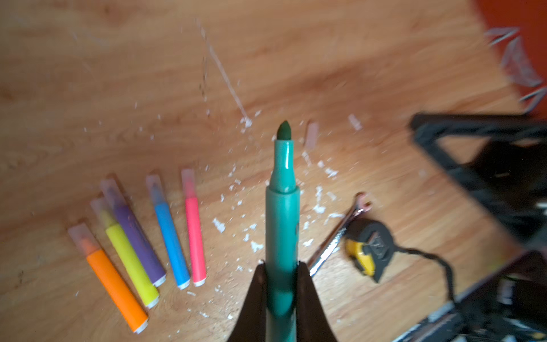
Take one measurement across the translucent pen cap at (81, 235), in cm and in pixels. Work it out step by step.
Physical size ≈ 3.7 cm
Edge pixels: (75, 225), (92, 252)
Size in pixels = √((92 - 75)² + (252 - 225)²) = 32 px
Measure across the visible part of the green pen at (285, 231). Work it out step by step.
Physical size ≈ 1.4 cm
Edge pixels: (266, 231), (298, 231)
Size in pixels = 298 - 266 = 32 px
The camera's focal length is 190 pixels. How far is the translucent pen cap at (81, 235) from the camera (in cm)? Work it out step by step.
Distance from the camera = focal length × physical size / size in pixels = 190 × 3.7 / 32 = 22.0 cm
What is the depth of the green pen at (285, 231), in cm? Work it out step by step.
Distance from the camera = focal length × physical size / size in pixels = 190 × 1.4 / 32 = 8.3 cm
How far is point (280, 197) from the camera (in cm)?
7.8
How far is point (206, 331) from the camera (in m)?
0.233
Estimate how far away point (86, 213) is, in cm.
23.1
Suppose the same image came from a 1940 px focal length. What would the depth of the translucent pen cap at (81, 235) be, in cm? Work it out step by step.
Distance from the camera = focal length × physical size / size in pixels = 1940 × 3.7 / 32 = 224.3 cm
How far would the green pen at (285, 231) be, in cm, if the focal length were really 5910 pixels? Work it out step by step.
Distance from the camera = focal length × physical size / size in pixels = 5910 × 1.4 / 32 = 258.6 cm
